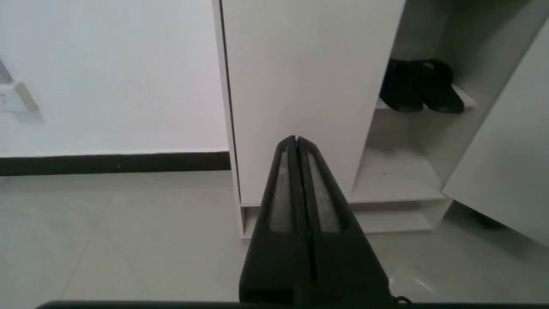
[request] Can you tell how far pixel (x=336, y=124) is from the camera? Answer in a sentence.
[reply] The z-distance from the camera to pixel (x=336, y=124) is 48.4 centimetres.
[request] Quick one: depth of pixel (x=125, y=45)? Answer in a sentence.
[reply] Seen from the camera, pixel (x=125, y=45) lies at a depth of 64.4 centimetres.
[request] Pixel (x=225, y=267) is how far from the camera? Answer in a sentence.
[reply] The picture puts pixel (x=225, y=267) at a depth of 66.0 centimetres.
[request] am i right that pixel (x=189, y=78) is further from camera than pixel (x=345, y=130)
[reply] yes
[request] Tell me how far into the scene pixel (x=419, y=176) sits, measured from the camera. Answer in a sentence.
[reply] From where the picture was taken, pixel (x=419, y=176) is about 68.7 centimetres away.
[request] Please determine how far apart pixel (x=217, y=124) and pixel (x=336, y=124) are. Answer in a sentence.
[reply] Pixel (x=217, y=124) and pixel (x=336, y=124) are 40.3 centimetres apart.
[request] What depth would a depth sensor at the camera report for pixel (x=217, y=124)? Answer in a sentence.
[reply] From the viewpoint of this photo, pixel (x=217, y=124) is 78.7 centimetres away.
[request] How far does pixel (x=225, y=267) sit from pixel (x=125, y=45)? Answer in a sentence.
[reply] A straight line from pixel (x=125, y=45) to pixel (x=225, y=267) would be 56.1 centimetres long.
